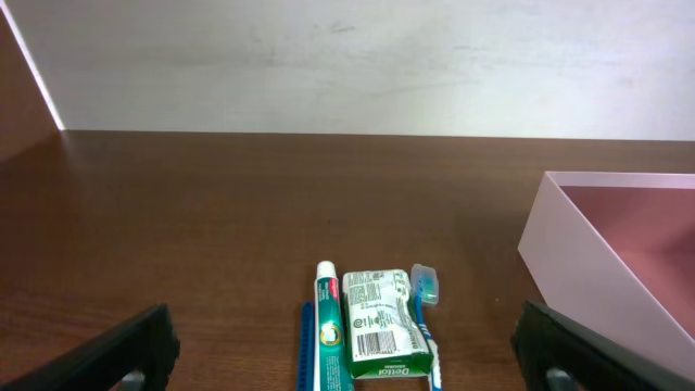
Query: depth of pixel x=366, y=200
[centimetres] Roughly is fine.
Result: 45 centimeters
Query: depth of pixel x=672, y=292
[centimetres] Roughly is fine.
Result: 32 centimeters
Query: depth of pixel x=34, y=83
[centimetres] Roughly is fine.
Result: 58 centimeters
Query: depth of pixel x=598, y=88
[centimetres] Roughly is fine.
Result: 57 centimeters
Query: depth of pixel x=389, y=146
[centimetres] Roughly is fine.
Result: 59 centimeters
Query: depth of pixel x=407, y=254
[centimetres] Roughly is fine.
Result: 36 centimeters
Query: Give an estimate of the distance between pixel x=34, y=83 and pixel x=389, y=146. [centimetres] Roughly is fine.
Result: 60 centimeters
